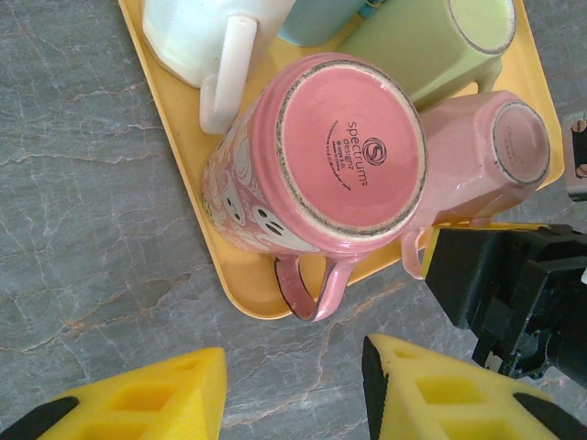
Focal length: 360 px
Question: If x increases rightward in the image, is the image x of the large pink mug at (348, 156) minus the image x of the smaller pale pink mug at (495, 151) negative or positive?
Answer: negative

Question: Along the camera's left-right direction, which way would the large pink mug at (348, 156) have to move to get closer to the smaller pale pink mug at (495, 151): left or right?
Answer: right

